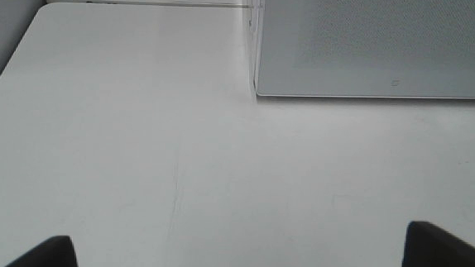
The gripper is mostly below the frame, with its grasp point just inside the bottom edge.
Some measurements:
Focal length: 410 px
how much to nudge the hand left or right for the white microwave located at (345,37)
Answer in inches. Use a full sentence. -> Laterally, the white microwave lies away from the gripper tips by 5.1 inches right.
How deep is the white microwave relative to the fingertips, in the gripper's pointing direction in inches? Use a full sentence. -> Projected onto the approach axis, the distance from the fingertips to the white microwave comes to 16.1 inches.
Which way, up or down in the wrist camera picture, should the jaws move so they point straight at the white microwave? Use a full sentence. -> In image space, the end effector points at the white microwave after moving up.
